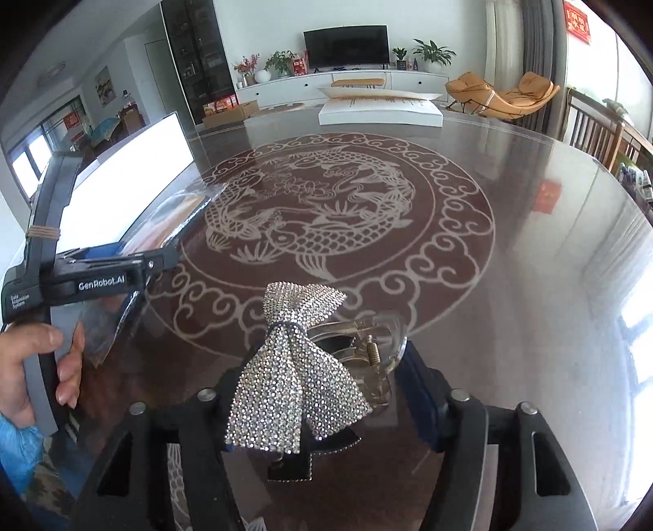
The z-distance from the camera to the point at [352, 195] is 8.1 in.
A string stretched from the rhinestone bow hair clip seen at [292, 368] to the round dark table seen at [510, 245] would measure 6.8 in.
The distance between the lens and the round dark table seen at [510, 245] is 6.0 in.
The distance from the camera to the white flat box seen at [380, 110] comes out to 12.9 in.
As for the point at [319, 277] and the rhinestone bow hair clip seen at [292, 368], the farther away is the point at [319, 277].
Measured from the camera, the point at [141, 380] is 4.7 in away.
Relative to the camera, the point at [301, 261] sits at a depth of 6.5 in.
